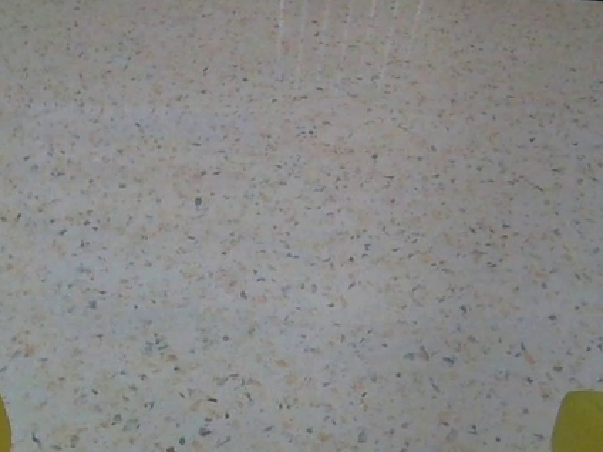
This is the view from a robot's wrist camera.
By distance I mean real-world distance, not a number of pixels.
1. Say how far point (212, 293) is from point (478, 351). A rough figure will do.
11 cm
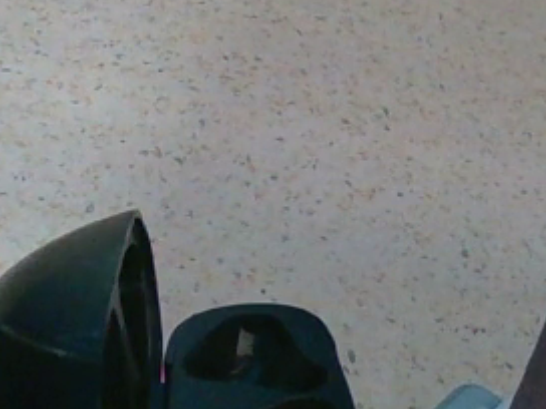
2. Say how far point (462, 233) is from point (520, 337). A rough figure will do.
5 cm
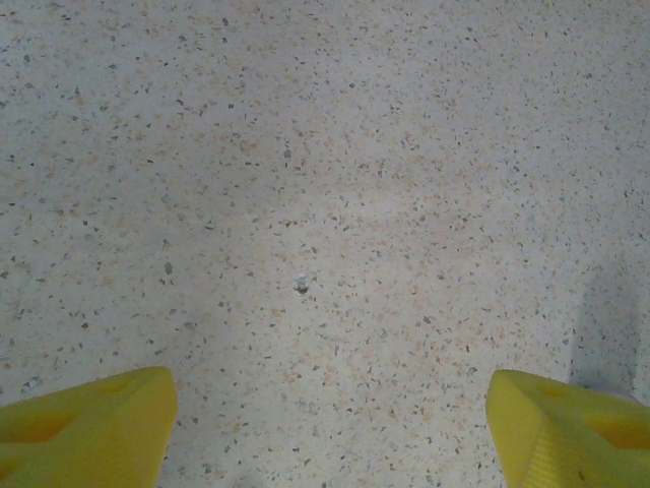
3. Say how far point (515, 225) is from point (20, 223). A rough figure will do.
27 cm
